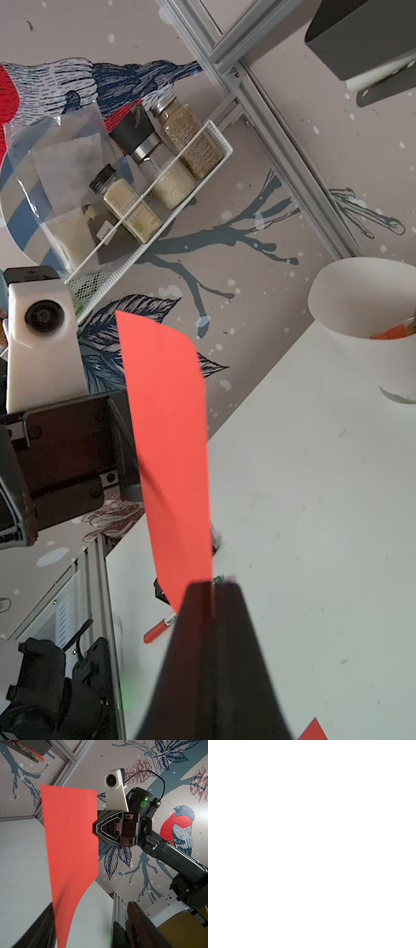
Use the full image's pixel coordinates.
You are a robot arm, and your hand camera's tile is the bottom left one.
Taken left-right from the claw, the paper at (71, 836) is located 2.2 centimeters to the left.
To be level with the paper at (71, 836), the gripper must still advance 4.2 centimeters.
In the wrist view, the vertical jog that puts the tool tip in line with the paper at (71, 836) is 3.8 centimeters up.
